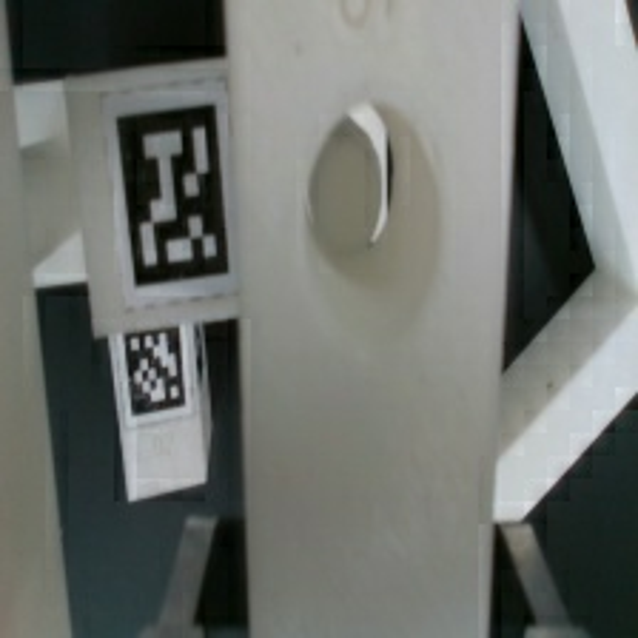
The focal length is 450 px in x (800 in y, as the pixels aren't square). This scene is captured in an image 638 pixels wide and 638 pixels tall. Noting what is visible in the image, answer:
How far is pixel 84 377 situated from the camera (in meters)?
0.20

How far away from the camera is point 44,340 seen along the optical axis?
19.9 cm

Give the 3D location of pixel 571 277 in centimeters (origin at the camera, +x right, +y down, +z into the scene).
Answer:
(11.4, -0.9, 20.8)

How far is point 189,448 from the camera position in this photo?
179 millimetres

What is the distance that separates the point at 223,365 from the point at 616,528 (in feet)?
0.67

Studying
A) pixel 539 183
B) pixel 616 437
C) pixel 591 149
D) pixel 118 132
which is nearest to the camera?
pixel 118 132

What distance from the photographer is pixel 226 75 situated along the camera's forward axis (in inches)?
3.55

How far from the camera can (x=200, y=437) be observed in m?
0.18

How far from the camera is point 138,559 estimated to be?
0.22m

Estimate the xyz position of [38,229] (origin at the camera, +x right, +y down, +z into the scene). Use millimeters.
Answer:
(-63, -11, 100)

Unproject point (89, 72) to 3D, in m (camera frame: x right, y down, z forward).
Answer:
(-0.094, -0.055, 0.182)

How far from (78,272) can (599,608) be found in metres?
0.26

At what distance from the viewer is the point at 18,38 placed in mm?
178

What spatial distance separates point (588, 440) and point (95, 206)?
0.19 metres

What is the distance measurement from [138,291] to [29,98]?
0.05 m

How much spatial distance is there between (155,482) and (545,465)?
161 mm

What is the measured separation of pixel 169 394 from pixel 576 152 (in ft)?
0.57

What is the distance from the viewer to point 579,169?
0.19 meters

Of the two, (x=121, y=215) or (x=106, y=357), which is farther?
(x=106, y=357)

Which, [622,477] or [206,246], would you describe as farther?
[622,477]

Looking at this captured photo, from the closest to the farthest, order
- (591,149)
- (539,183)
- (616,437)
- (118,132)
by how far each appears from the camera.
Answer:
(118,132)
(591,149)
(539,183)
(616,437)

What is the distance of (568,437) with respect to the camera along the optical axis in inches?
7.51

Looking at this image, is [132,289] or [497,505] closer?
[132,289]
